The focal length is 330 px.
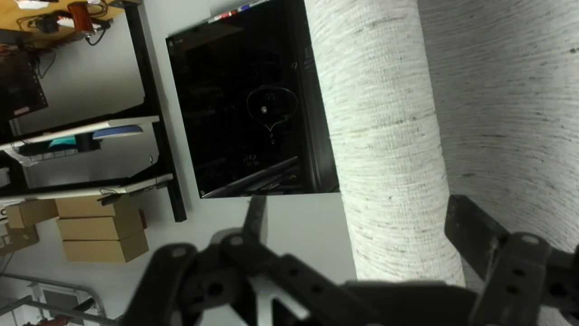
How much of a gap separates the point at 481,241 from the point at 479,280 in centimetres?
18.7

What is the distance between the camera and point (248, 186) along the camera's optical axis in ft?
5.83

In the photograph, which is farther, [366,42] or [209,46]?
[209,46]

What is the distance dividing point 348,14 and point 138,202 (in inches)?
84.44

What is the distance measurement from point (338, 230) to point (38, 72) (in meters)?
2.43

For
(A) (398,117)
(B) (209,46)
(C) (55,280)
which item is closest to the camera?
(A) (398,117)

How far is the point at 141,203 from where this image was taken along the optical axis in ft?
7.08

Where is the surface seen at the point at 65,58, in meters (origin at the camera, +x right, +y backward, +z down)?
(-1.550, -2.275, -0.718)

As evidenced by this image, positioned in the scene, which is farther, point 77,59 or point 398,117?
point 77,59

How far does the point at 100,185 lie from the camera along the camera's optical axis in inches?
70.31

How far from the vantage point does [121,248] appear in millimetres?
1828

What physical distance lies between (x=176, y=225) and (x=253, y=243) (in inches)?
82.47

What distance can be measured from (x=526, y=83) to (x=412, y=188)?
0.366 feet

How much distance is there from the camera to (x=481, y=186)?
0.27 m

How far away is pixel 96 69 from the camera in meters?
2.16

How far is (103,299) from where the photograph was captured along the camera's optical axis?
2.57 metres

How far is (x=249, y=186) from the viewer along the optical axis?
1.77 m

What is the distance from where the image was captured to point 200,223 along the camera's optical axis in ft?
6.45

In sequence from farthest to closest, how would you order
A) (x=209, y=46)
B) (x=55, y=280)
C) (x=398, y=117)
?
(x=55, y=280)
(x=209, y=46)
(x=398, y=117)

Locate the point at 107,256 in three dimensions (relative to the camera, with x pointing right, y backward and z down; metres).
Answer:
(-1.041, -1.881, 0.524)

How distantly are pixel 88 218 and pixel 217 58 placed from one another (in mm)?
1169

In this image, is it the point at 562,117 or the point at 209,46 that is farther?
the point at 209,46

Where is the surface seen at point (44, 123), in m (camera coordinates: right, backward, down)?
(-1.885, -2.529, -0.302)
